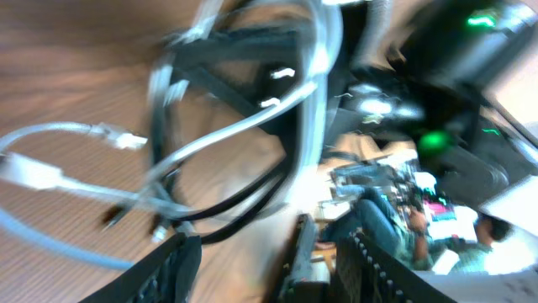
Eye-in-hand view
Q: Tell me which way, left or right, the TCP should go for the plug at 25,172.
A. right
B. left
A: B
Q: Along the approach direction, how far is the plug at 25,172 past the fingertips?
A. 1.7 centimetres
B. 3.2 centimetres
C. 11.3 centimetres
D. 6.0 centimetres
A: C
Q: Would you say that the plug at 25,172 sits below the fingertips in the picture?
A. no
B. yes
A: A
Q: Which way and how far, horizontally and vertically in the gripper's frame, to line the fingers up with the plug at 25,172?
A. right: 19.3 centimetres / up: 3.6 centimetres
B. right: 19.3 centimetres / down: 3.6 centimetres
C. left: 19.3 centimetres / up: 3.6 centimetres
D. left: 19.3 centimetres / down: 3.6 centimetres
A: D
